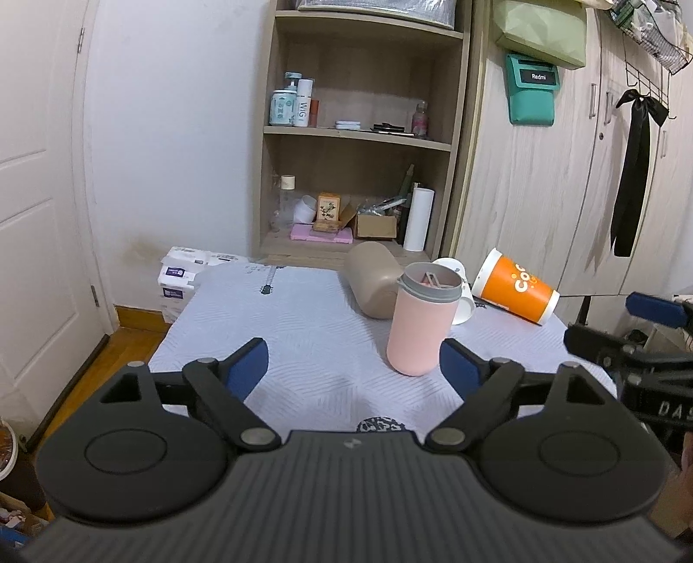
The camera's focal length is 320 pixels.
To get to the pink cup located at (424, 307), which way along the depth axis does the orange paper cup located at (503, 284) move, closer to the camera or farther from it?
(A) farther
(B) closer
B
Is the 40 mm opening of the gripper wide enough for the pink cup located at (424, 307)?
(A) Yes
(B) No
B
right or left: to end up in the horizontal centre of the frame, which way does the orange paper cup located at (503, 284) move?
(A) left
(B) right
A
